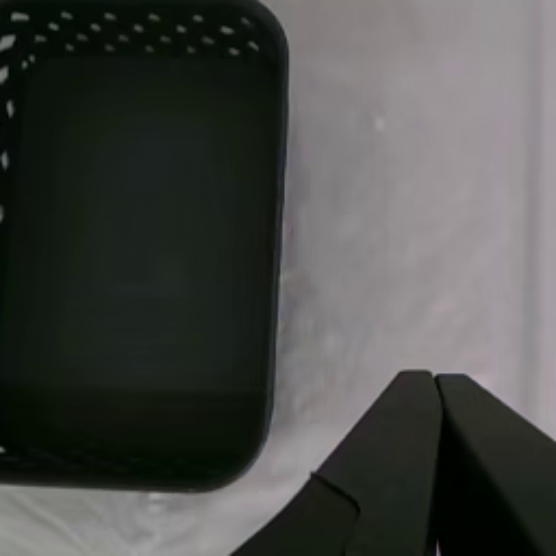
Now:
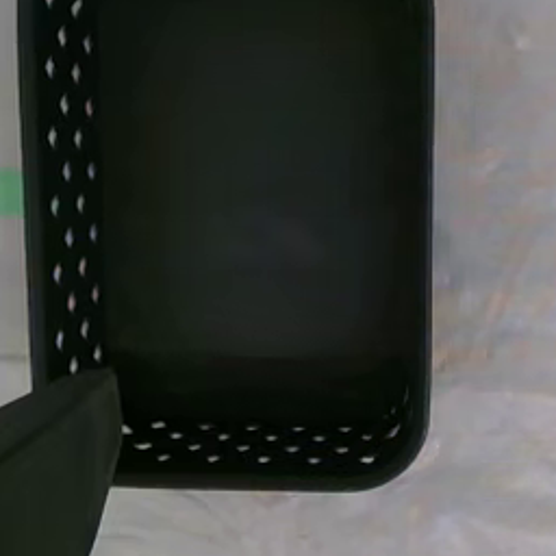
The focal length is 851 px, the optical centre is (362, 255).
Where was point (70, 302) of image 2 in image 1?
out of view
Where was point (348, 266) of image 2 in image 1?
[222, 310]
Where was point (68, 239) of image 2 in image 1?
out of view
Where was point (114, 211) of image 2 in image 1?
[17, 254]
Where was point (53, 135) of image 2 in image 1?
out of view
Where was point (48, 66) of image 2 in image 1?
out of view
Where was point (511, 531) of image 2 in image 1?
out of view
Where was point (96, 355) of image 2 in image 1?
out of view
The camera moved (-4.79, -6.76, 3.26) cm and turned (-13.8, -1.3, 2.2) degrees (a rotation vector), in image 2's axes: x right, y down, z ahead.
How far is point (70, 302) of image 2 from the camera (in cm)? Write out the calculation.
In image 1: out of view, so can't triangulate
Depth ≈ 31.3 cm
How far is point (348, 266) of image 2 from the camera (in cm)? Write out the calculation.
In image 1: (222, 310)
Lens distortion: small
Corrected for the turn = (222, 310) rotated by (13.8, 1.3, -2.2) degrees = (238, 109)
Parallax in y = 109 − 266 = -157 px
Pixels from centre = 109 − 255 = -146 px
Depth = (focal length × move down − pixels from centre × move ahead) / parallax = (851 × (-6.76) − (-146) × 3.26) / (-157) = (-5752.76 − (-475.96)) / (-157) = -5276.8 / (-157) = 33.6 cm
